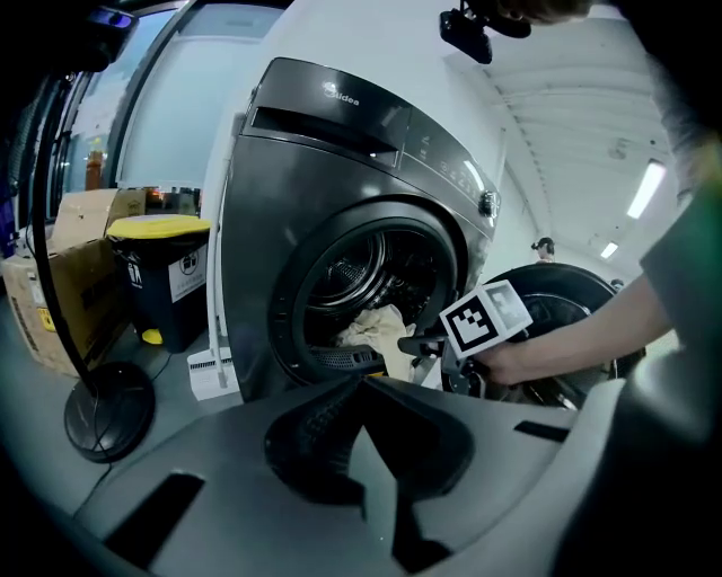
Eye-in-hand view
Input: The surface at (405, 223) is how far from the surface at (397, 210)?
A: 29 mm
B: 16 mm
C: 9 mm
Output: A
Input: Depth reading at the surface at (331, 156)?
A: 259 mm
B: 170 mm
Output: B
Input: What is the depth value of the surface at (217, 374)?
A: 472 mm
B: 1551 mm
C: 855 mm
Output: A
Input: What's the depth of the surface at (397, 210) in this frame?
A: 241 mm
B: 489 mm
Output: A
